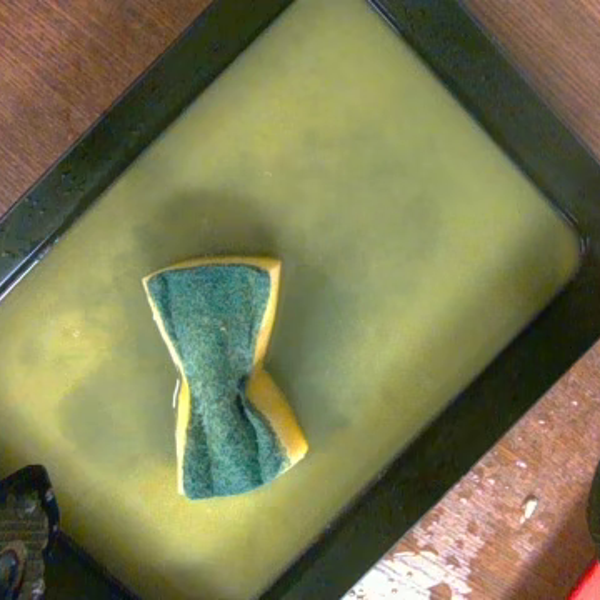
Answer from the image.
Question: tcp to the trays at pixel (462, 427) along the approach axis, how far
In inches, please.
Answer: 4.4in

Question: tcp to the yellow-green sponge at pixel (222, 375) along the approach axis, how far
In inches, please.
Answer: 4.1in

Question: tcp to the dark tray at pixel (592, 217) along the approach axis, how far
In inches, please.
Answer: 6.1in

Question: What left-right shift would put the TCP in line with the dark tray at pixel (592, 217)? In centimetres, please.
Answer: 11.6cm right

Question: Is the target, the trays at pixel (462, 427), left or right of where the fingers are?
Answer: right

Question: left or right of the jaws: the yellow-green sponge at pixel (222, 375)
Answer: left

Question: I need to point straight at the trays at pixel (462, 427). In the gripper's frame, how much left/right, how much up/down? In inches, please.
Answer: 2.3in right, then 3.0in down

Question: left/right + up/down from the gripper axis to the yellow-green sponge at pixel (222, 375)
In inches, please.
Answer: 1.6in left, then 1.8in down

